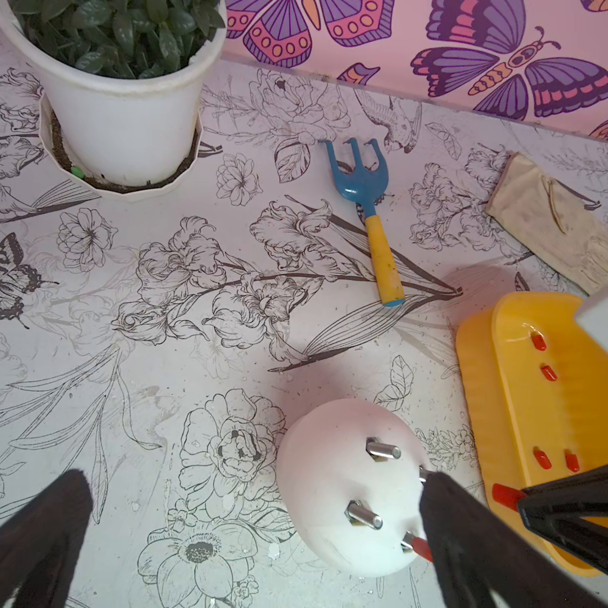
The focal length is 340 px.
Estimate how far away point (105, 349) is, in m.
0.317
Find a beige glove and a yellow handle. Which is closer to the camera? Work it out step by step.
Beige glove: pixel (542, 214), depth ≈ 50.1 cm
Yellow handle: pixel (386, 273), depth ≈ 38.7 cm
Comparison: 38.7 < 50.1
Closer to the camera: yellow handle
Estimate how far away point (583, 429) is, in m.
0.396
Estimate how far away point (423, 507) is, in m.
0.097
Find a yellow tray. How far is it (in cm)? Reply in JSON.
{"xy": [528, 412], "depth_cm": 40.3}
